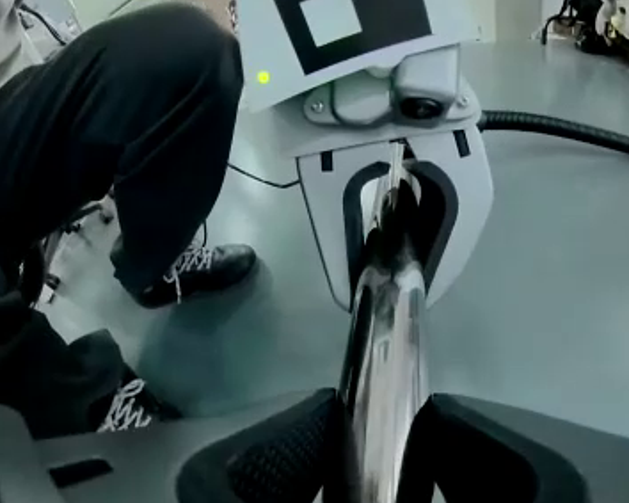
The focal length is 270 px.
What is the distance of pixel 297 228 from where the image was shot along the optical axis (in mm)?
569

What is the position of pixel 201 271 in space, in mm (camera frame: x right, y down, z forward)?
(-225, 37, 537)

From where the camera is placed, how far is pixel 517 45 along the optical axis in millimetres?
1081

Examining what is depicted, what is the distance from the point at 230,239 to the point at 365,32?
0.61 metres

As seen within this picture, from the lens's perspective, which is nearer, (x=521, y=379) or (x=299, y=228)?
(x=521, y=379)

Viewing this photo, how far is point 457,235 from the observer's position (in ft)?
0.42

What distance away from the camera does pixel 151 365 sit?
495 mm

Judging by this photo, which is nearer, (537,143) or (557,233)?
(557,233)

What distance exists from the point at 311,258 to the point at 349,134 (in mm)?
384

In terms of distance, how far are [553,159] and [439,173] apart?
21.73 inches

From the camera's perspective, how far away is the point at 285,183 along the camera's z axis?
0.70 metres

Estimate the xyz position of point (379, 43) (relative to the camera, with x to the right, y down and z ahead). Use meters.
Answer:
(0.019, -0.073, 0.079)

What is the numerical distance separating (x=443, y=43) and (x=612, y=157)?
66.6 cm

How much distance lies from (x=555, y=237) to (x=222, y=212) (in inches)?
29.93

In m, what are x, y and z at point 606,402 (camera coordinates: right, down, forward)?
(0.306, 0.167, 0.156)

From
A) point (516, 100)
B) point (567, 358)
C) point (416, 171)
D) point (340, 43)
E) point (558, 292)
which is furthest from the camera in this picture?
point (516, 100)

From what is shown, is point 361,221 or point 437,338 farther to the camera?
point 437,338

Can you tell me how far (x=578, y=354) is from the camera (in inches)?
8.05

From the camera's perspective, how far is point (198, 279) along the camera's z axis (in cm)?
54.1

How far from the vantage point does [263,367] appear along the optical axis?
39.3 centimetres

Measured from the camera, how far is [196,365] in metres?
0.45

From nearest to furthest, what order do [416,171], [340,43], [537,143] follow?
[340,43], [416,171], [537,143]

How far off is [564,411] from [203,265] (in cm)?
61.5
